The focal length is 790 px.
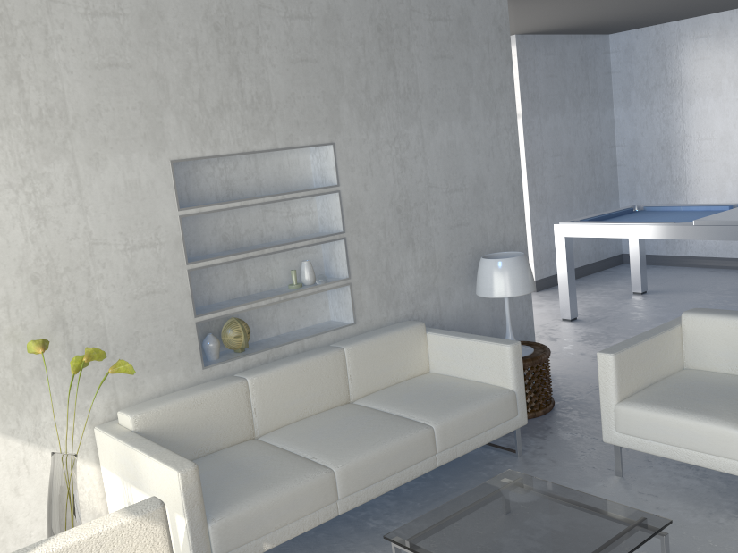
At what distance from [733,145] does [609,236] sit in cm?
246

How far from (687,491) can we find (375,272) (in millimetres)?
1928

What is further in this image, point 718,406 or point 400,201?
point 400,201

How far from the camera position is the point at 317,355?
12.8 ft

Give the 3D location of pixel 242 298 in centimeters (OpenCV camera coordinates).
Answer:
(-64, 11, 406)

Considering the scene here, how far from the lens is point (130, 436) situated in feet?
10.6

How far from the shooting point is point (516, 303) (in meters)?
5.19

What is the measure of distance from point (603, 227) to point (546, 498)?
3.46 meters

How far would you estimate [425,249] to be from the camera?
15.2 feet

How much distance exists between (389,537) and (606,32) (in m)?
6.73

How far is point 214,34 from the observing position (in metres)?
3.70

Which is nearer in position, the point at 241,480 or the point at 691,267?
the point at 241,480

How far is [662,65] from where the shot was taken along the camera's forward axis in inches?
316

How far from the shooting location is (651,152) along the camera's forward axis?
8313mm

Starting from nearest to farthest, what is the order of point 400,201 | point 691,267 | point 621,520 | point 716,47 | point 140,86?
point 621,520, point 140,86, point 400,201, point 716,47, point 691,267

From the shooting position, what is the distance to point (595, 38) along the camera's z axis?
8.27 metres

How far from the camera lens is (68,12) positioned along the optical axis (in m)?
3.28

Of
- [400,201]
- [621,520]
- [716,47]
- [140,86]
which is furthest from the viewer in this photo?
[716,47]

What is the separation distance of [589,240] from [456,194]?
4.05 m

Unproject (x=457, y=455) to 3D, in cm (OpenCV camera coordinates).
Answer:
(41, 84, 371)

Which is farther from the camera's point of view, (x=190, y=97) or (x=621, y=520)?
(x=190, y=97)

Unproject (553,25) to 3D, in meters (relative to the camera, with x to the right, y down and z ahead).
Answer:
(1.66, -2.26, 7.09)

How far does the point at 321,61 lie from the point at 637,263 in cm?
423
